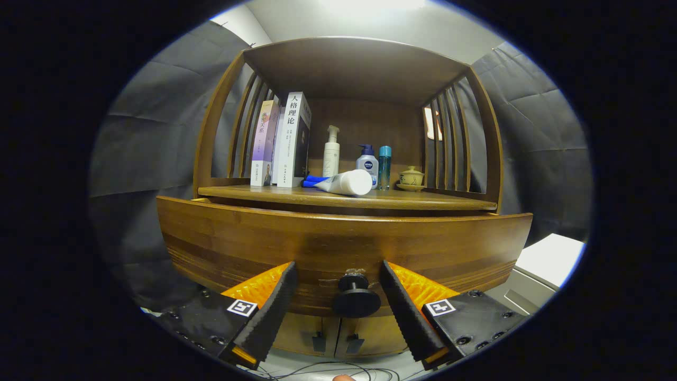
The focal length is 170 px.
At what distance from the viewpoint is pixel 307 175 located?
50.1 centimetres

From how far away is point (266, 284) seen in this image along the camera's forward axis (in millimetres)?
99

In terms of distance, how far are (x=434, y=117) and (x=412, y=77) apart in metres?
0.174

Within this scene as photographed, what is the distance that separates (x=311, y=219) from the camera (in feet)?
0.447

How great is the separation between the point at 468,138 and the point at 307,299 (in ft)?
1.544

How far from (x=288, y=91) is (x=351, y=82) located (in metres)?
0.218

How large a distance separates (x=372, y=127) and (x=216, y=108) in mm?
482

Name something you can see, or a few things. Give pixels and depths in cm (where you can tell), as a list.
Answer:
- slim teal bottle (385,166): 46.6 cm
- white pump bottle (331,153): 45.2 cm
- white box (547,259)
- saucer (410,188): 47.1 cm
- round black drawer knob (356,296): 10.9 cm

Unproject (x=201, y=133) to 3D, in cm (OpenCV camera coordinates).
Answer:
(-24.5, -12.8, 20.5)

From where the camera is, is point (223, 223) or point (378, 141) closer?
point (223, 223)

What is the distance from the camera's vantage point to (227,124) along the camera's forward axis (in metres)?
0.666

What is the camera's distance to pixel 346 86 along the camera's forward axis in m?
0.444

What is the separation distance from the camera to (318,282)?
144mm

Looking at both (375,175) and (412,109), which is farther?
(412,109)

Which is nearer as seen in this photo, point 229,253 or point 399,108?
point 229,253

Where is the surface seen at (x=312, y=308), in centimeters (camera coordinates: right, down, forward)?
(-3.2, 13.6, 14.6)

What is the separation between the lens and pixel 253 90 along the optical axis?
13.50 inches

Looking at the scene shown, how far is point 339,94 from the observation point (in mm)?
507
